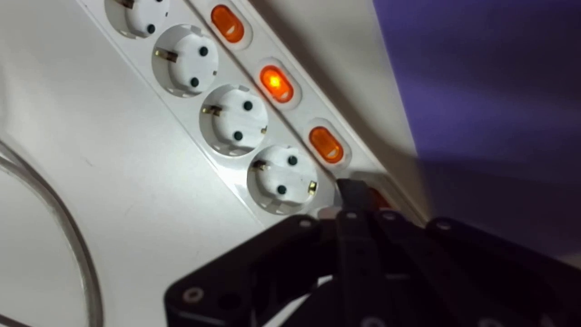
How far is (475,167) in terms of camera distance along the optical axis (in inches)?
7.91

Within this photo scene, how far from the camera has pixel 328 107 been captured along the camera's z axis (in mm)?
173

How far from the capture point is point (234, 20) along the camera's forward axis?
0.567 ft

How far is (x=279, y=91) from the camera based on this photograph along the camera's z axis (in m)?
0.18

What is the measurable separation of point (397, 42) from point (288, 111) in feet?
0.27

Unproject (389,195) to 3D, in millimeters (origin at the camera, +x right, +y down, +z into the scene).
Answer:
(51, 16, 177)

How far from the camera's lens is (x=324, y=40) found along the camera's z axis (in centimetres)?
20.6

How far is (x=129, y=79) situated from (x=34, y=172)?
10.8 cm

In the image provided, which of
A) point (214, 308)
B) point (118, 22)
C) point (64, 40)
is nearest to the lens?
point (214, 308)

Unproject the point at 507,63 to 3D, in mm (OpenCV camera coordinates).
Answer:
(122, -58, 190)

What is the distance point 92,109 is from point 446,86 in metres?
0.24

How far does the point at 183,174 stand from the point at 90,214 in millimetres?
83

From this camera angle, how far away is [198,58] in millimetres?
193

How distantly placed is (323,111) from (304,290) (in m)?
0.09

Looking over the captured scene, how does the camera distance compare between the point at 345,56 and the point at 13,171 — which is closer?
the point at 345,56

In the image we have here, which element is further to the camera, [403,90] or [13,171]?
[13,171]

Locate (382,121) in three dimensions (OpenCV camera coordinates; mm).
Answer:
(56, -27, 207)

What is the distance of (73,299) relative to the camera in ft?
0.86

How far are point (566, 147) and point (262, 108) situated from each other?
0.18m

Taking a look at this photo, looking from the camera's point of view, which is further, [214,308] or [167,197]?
[167,197]

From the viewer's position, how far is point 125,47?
189mm

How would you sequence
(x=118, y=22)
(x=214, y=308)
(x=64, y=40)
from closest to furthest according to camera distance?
(x=214, y=308), (x=118, y=22), (x=64, y=40)

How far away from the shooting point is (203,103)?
18.4 cm
